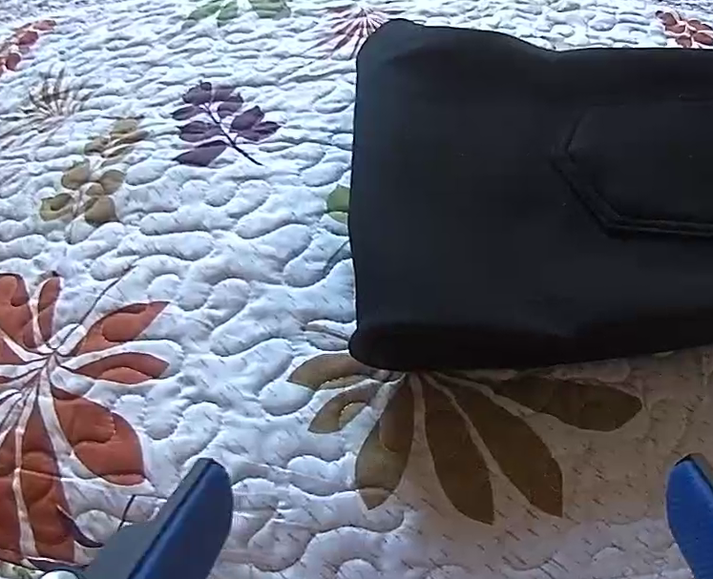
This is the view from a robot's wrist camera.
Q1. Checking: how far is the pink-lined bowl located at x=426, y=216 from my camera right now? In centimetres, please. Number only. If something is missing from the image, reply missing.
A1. missing

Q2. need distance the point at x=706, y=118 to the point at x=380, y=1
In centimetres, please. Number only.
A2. 29.6

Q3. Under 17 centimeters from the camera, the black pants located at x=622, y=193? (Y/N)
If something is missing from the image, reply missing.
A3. N

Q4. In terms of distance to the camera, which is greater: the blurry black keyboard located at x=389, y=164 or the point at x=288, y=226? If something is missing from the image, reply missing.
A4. missing

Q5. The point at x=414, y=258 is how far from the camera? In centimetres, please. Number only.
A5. 23.3

